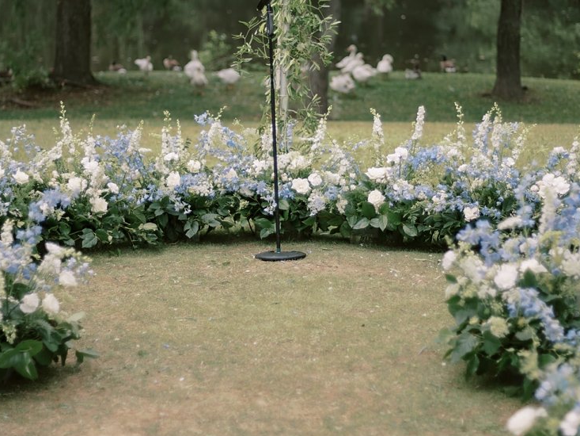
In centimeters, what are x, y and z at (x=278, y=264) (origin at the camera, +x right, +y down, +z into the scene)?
(-7, 25, 672)

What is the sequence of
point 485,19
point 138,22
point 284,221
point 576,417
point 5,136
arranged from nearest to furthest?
1. point 576,417
2. point 284,221
3. point 5,136
4. point 138,22
5. point 485,19

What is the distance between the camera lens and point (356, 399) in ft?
15.1

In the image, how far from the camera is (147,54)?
64.4ft

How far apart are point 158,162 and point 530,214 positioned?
9.01 feet

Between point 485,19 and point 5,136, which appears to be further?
point 485,19

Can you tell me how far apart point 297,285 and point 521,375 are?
1.72 meters

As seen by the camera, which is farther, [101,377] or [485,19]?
[485,19]

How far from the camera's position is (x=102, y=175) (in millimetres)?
6868

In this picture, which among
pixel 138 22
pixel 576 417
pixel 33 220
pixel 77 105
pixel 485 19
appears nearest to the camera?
pixel 576 417

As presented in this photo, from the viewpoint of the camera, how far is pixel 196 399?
461cm

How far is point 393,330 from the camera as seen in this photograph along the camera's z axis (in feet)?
18.0

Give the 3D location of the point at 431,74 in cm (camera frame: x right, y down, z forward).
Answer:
(206, -208, 1750)

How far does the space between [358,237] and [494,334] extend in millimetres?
2824

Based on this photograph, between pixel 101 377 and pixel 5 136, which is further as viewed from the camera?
pixel 5 136

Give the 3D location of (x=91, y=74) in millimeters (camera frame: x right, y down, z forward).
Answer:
(-2539, -1833, 15373)

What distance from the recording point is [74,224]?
6930 mm

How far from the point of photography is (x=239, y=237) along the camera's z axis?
24.3 ft

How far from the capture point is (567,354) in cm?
414

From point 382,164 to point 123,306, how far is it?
2.19 metres

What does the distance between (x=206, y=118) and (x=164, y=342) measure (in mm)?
2355

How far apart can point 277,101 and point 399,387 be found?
11.1 feet

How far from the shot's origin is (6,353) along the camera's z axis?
456cm
